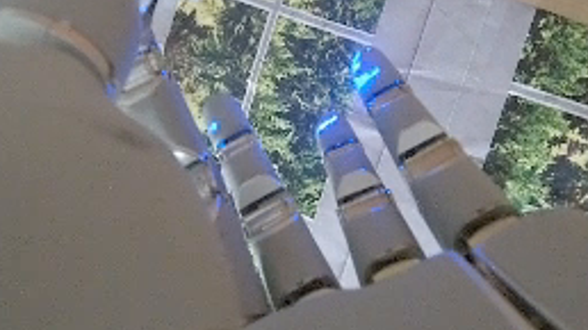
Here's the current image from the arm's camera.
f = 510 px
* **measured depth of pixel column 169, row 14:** 60.4 cm
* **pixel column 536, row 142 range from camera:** 51.6 cm
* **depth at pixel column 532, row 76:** 51.9 cm
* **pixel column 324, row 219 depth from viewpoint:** 56.3 cm
